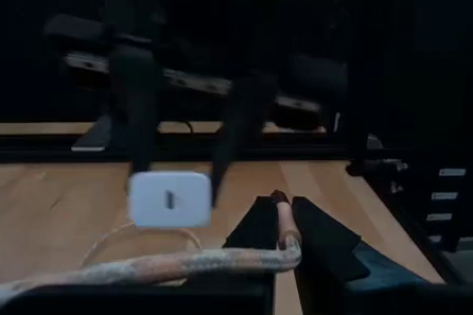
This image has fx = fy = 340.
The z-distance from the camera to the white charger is 17.9 cm.
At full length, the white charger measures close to 4.2 cm.
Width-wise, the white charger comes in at 2.9 cm.
